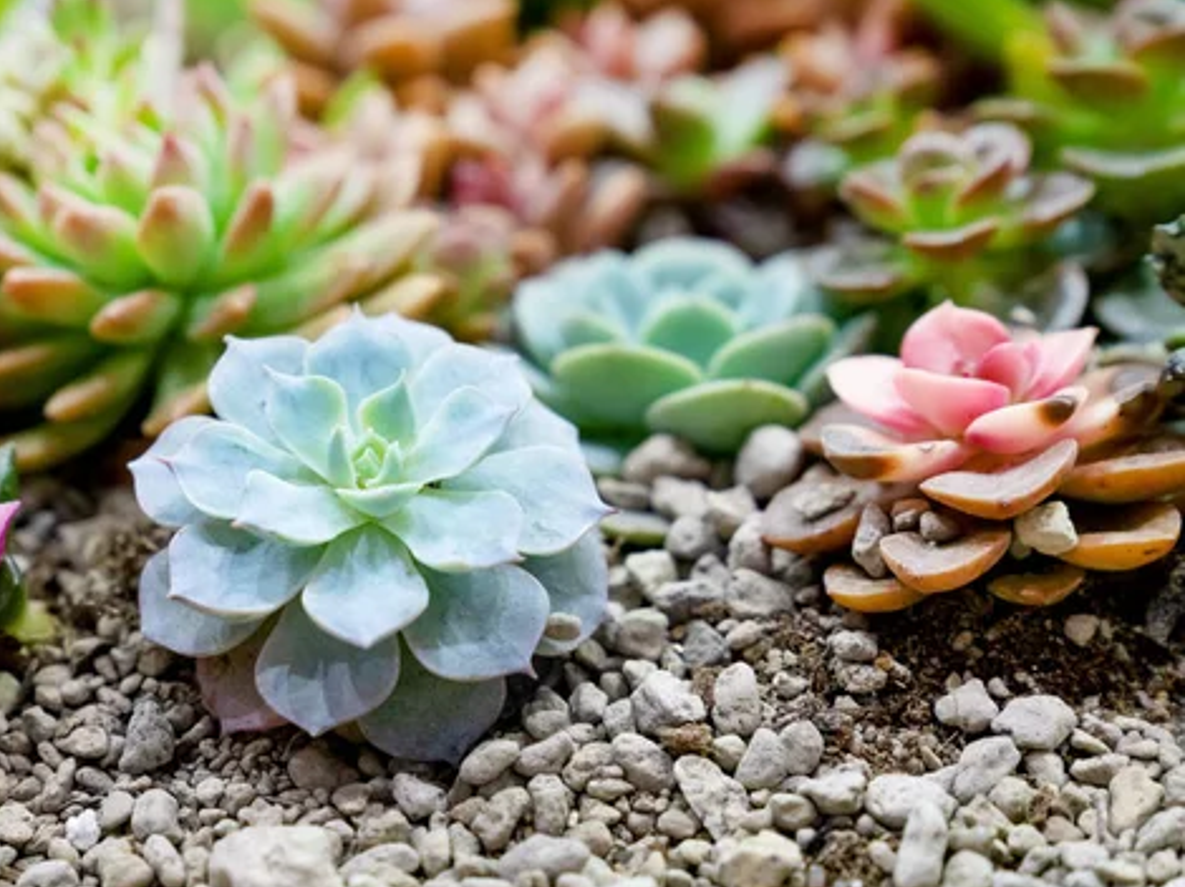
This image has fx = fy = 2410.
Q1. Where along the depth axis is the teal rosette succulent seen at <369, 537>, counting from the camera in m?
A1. 0.354 m

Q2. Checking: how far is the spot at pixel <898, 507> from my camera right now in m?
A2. 0.370 m

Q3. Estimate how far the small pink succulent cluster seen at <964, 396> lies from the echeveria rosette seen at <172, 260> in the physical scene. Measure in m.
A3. 0.131 m

